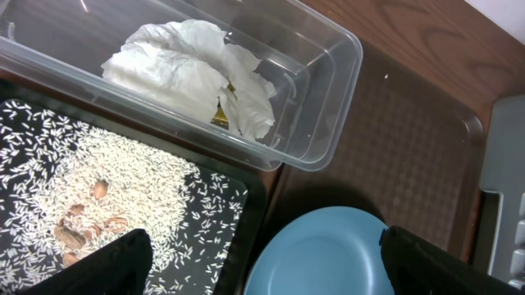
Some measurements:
How far apart sideways are the gripper tips and the black tray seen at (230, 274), and in what direction? Round it. Don't use digits. -> four centimetres left
The tissue seen at (175, 64): how far above or below the gripper axis, as the wrist camera sees it? Round it. Don't use digits. -> four centimetres up
What up/down adjustment of the end effector, in its own frame, centers it on the black tray? Round it. Don't use digits. -> eighteen centimetres down
